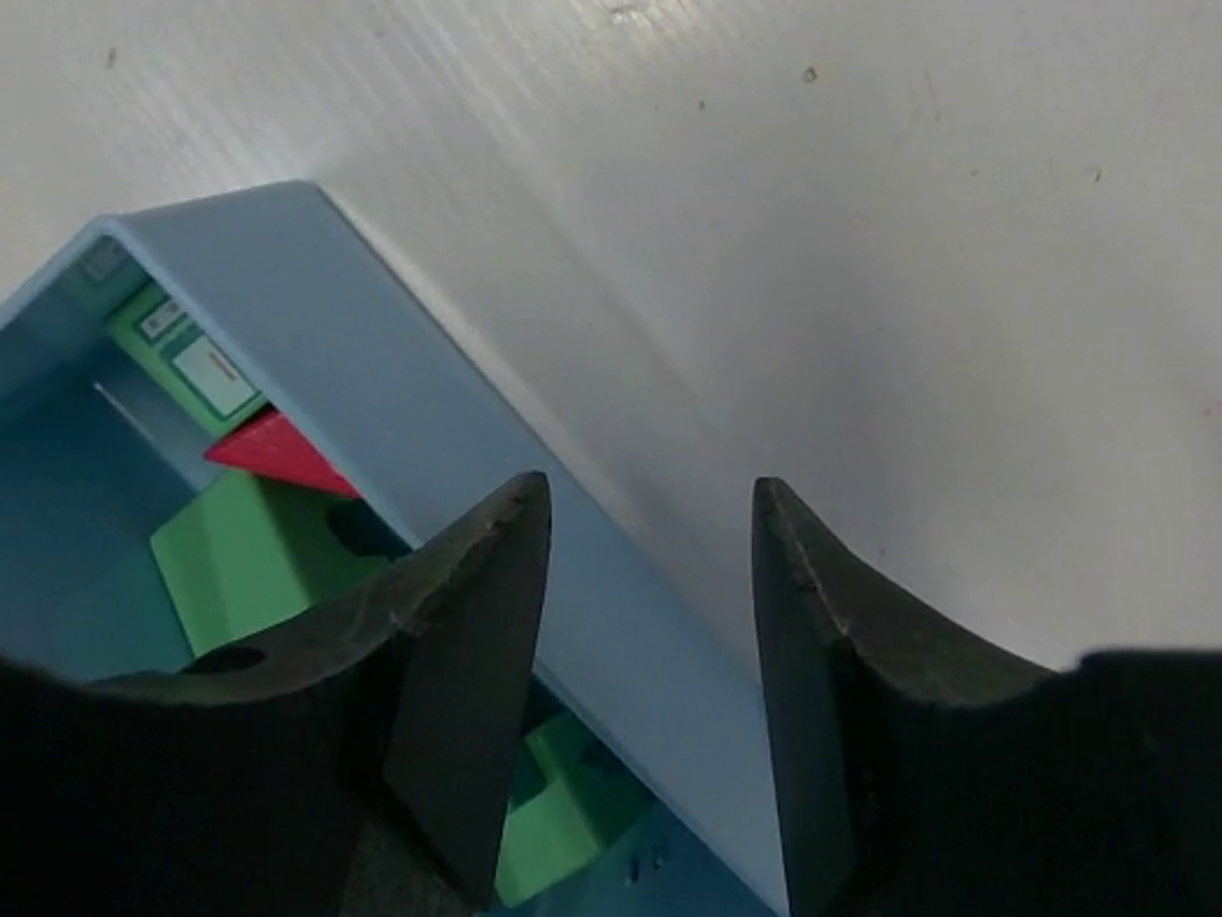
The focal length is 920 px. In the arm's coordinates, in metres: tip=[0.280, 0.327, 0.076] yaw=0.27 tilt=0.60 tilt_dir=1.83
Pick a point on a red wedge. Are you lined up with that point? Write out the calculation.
Red wedge: at (278, 452)
Where the gripper would land, going straight down: (656, 393)
Error right in the picture ~ -0.071 m
Error up in the picture ~ 0.000 m
Picture right, in the arm's axes = (cos(yaw), sin(yaw)) = (cos(0.27), sin(0.27)) = (0.964, 0.267)
Picture up, in the arm's axes = (-sin(yaw), cos(yaw)) = (-0.267, 0.964)
Move = error right * picture right + error up * picture up = -0.071 * (0.964, 0.267) + 0.000 * (-0.267, 0.964) = (-0.068, -0.019) m
Target = tip + move = (0.280, 0.327) + (-0.068, -0.019) = (0.212, 0.308) m
Distance to move = sqrt((-0.068)**2 + (-0.019)**2) = 0.071 m
Lined up (within 0.02 m)? 0.071 >= 0.02, so no
